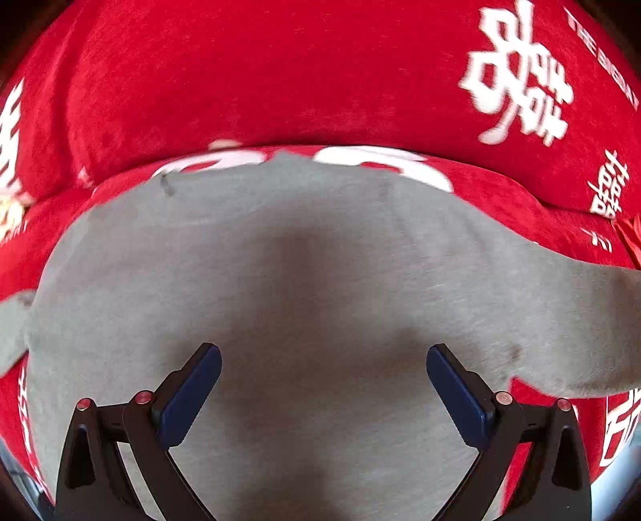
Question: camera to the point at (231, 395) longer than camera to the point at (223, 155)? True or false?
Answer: false

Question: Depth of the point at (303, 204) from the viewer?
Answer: That's 186 millimeters.

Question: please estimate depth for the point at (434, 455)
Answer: Somewhere near 96 millimeters.

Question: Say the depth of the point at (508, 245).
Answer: Its depth is about 173 millimeters.

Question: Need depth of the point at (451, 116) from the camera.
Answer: 187 millimeters, roughly.

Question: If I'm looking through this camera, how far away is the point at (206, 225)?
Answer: About 176 millimeters.

